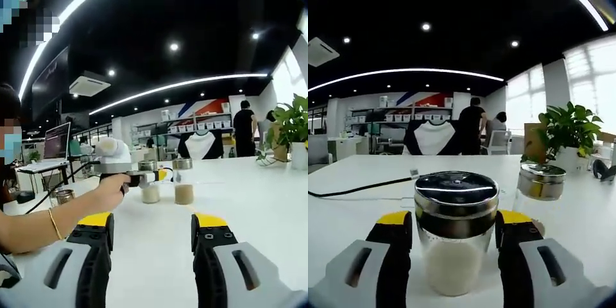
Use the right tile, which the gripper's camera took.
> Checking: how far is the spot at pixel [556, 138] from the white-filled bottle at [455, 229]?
0.711 m
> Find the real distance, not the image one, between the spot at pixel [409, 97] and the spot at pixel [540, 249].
5.403 m
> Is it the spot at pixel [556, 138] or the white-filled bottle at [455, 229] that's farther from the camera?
The spot at pixel [556, 138]
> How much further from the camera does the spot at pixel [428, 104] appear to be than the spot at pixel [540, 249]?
4.558 m
